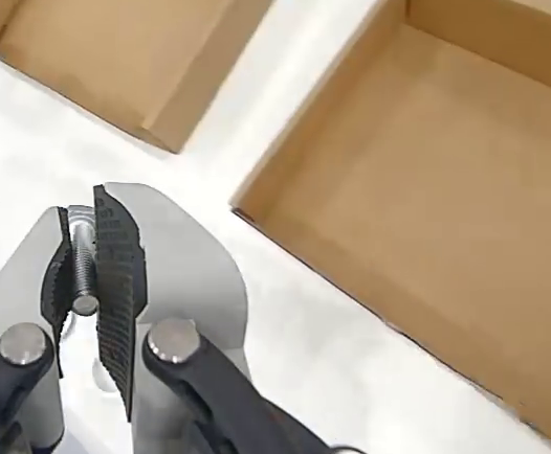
How far is it from the spot at pixel (182,51) over to the spot at pixel (0,90)? Report lengths in centimeters. Leave out the unit.
23.5
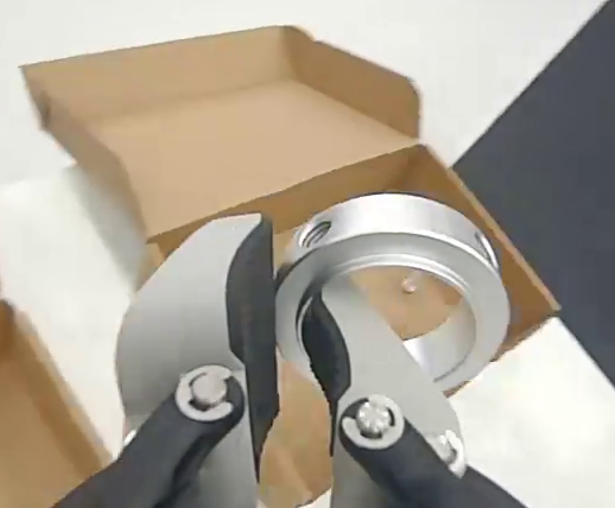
How far is it from the spot at pixel (439,33) over to the spot at pixel (530,195)? Report lengths in centimeters. Leave out the unit.
130.0
